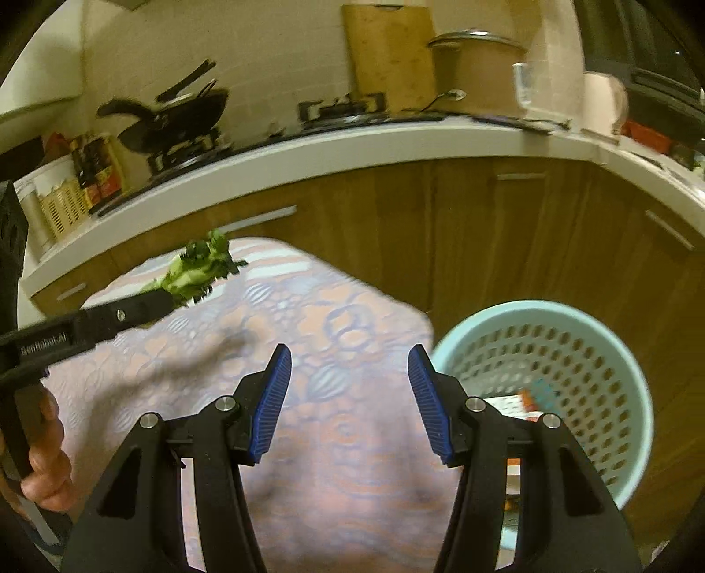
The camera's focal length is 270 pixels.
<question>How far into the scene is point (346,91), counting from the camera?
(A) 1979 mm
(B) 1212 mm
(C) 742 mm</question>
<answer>C</answer>
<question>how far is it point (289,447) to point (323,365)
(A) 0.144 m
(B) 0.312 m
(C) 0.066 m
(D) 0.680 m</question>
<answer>C</answer>
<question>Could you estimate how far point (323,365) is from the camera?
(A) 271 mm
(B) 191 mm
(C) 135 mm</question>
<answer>B</answer>
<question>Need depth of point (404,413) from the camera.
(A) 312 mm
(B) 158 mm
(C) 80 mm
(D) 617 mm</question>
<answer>B</answer>
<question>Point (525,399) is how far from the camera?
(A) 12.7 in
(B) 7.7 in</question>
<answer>A</answer>
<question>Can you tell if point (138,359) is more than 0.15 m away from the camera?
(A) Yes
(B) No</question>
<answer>A</answer>
